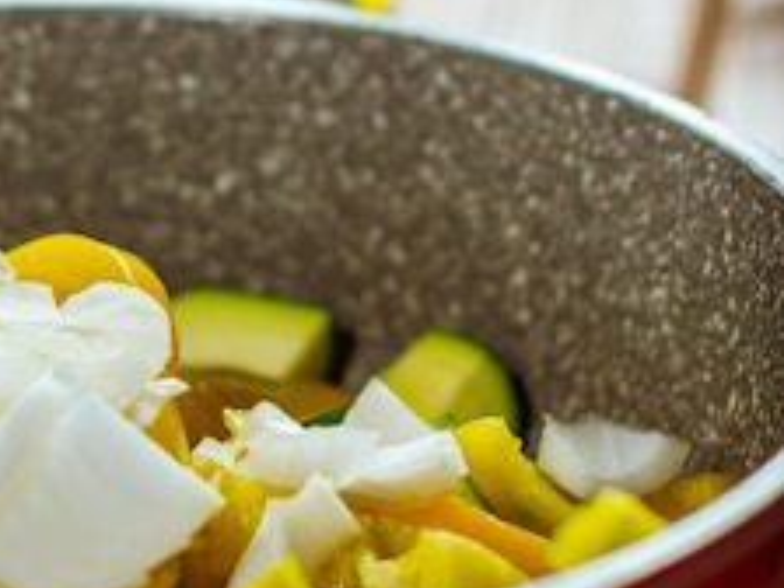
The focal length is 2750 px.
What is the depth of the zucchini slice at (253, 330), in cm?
88.6
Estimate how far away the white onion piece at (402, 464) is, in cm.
71.7
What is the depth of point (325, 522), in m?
0.691
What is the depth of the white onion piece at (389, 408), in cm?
79.0
